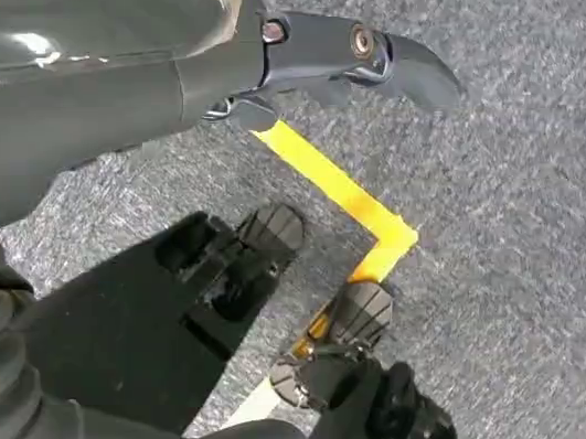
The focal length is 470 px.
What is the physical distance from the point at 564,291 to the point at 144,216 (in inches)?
21.18

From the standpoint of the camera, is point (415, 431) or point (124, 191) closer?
point (415, 431)

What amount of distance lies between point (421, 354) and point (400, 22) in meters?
0.42

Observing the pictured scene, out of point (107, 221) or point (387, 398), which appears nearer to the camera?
point (387, 398)

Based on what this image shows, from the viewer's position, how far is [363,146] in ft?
1.90

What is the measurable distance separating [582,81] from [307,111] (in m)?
0.34

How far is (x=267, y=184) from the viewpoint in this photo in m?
0.60

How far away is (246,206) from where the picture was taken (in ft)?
1.98

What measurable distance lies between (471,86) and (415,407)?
1.338 feet

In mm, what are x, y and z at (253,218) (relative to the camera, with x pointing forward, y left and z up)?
(592, 47, 1)

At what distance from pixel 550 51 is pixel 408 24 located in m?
0.18

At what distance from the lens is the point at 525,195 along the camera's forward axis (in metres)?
0.56

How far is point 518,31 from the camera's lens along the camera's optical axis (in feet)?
1.80

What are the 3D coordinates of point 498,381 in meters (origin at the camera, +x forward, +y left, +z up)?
(0.578, -0.261, -0.206)

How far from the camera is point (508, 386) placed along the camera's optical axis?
57.6 centimetres

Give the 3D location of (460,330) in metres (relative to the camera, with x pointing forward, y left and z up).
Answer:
(0.580, -0.212, -0.140)

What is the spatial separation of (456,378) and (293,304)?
22.8cm

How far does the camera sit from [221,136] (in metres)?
0.60

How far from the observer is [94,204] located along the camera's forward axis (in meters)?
0.62

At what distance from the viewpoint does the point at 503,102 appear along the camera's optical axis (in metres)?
0.56
